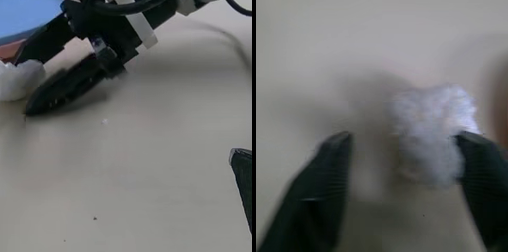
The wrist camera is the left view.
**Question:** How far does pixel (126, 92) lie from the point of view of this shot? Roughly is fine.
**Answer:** 28 cm

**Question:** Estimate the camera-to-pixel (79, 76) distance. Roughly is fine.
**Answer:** 25 cm

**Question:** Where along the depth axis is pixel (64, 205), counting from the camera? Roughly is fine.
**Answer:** 20 cm

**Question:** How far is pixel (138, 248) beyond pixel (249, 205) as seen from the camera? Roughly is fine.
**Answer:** 9 cm

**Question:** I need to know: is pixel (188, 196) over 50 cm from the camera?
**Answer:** Nope

